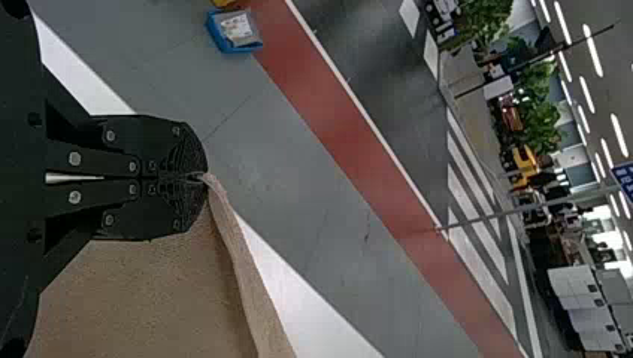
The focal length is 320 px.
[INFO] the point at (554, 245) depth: 294.9 in
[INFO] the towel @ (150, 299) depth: 14.3 in
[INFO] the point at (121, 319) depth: 13.2 in
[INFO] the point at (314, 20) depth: 112.6 in
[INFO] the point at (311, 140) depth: 86.1 in
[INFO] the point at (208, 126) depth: 60.6 in
